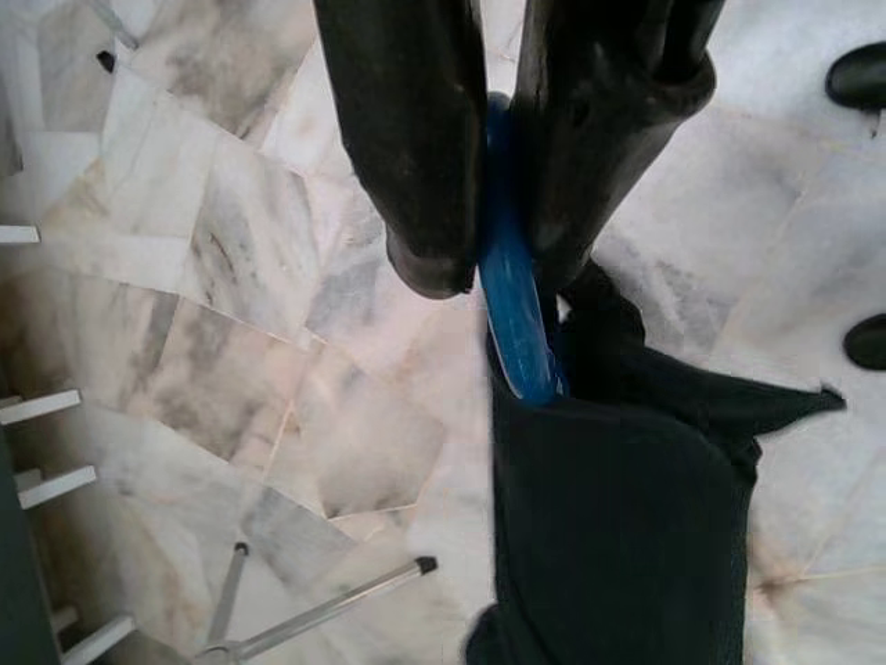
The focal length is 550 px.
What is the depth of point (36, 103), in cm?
101.6
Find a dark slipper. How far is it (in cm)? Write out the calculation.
Pixel: (856, 76)
Edge pixels: (855, 50), (855, 107)
Span in the image = 107 − 50 = 57 px
True span ≈ 5.4 cm
Depth = focal length × true span / span in the image = 550 × 5.4 / 57 = 52.1 cm
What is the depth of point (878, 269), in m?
0.585
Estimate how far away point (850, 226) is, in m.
0.588
